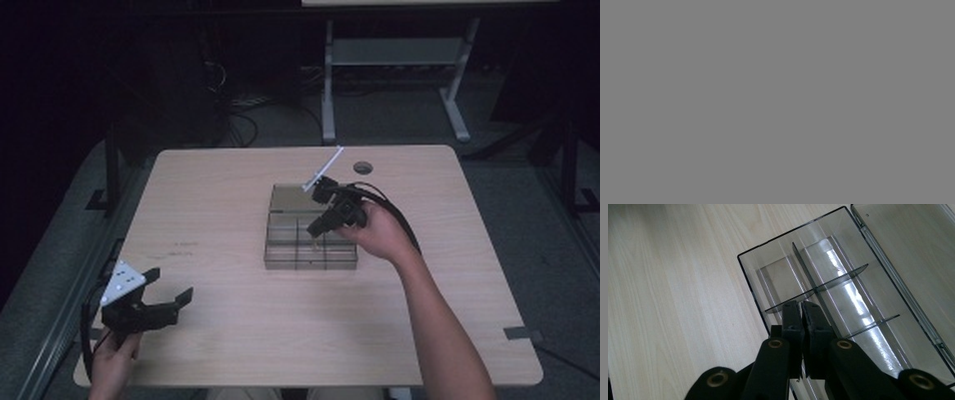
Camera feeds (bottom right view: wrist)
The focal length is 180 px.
1. Of pixel <793, 376> and the box at pixel <772, 278>, which sits deeper in the scene?
the box at pixel <772, 278>
2. What's the camera depth reading for pixel <725, 235>?
24.4 cm
3. For this image, determine the depth of pixel <697, 252>.
24.5 cm
4. please estimate depth for the lid at pixel <911, 241>
20.4 cm
5. What depth would a depth sensor at the camera report for pixel <664, 296>?
23.7 cm
6. the depth at pixel <680, 290>?
23.6 cm
7. What's the z-distance of pixel <714, 295> from the camera?
22.8 cm
8. Please tell me the depth of pixel <758, 265> as seen from the camera.
22.3 cm
